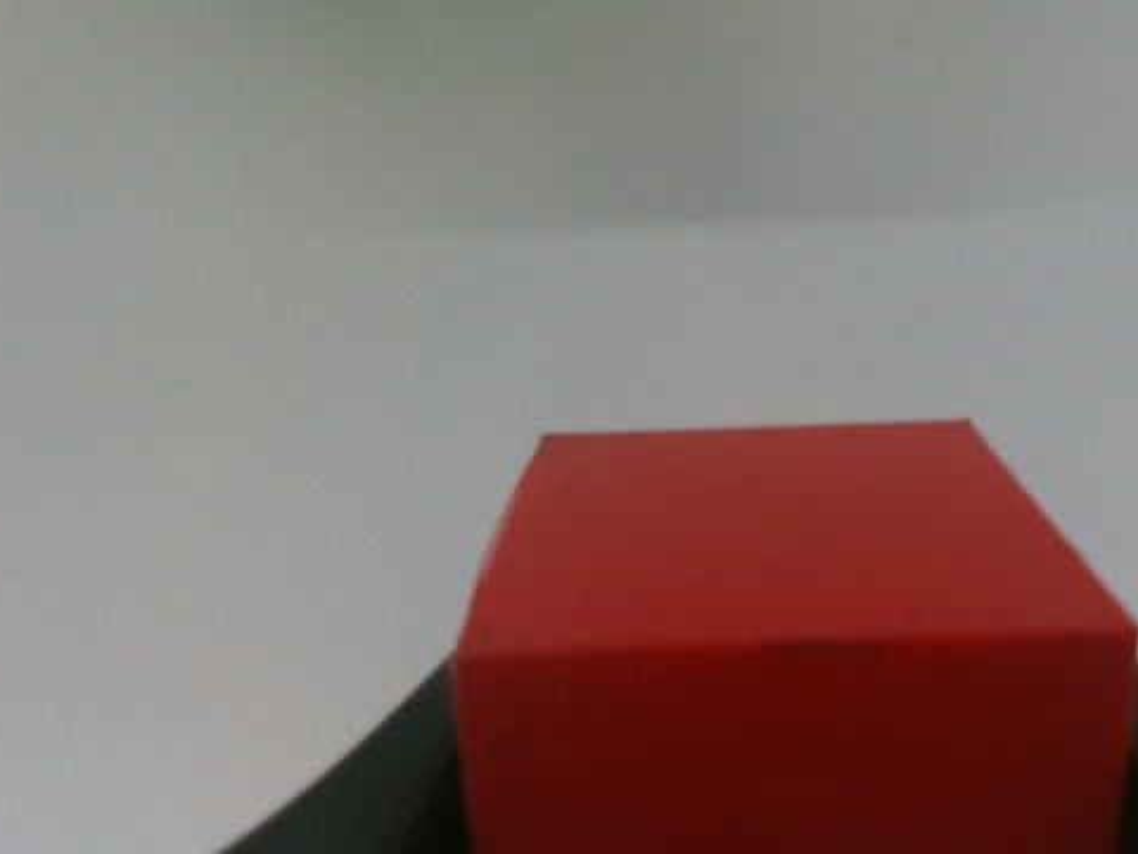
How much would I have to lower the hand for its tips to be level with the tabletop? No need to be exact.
The drop is 82 millimeters.
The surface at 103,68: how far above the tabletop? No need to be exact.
Its height is 0 millimeters.
